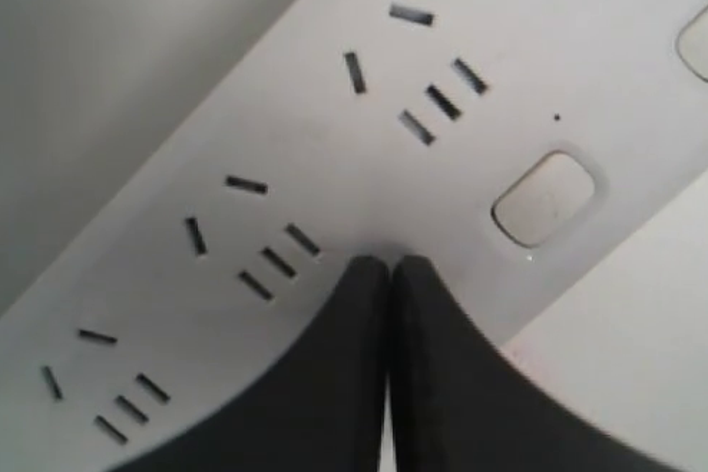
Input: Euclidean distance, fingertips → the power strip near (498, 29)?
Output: About 0.056 m.
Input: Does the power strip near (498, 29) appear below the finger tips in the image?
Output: No.
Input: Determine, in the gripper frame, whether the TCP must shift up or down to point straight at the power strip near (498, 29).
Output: Up.
